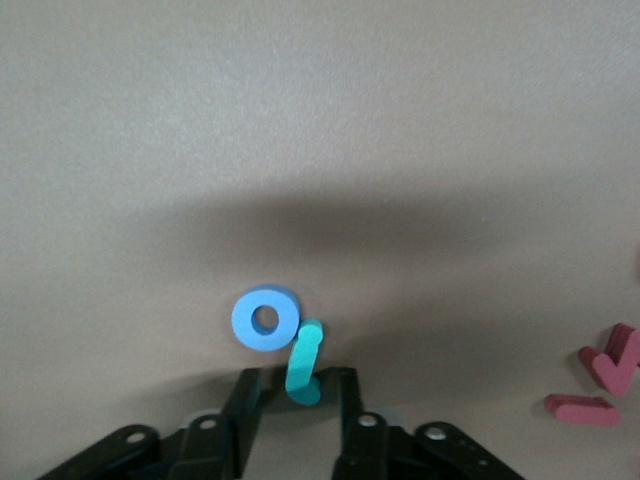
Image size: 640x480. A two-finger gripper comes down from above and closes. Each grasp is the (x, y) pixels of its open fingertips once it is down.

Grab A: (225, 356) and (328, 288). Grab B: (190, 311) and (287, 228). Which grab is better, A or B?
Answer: A

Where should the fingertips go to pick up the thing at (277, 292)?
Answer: [[233, 369], [341, 303]]

